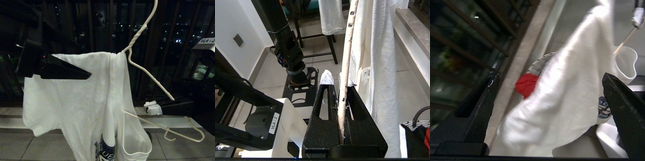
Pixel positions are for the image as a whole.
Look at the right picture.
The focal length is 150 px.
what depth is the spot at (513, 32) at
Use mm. 904 mm.
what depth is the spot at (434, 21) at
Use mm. 565 mm.
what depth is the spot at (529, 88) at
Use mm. 763 mm.
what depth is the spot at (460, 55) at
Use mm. 697 mm.
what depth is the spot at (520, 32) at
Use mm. 954 mm.
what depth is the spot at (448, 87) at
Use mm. 701 mm.
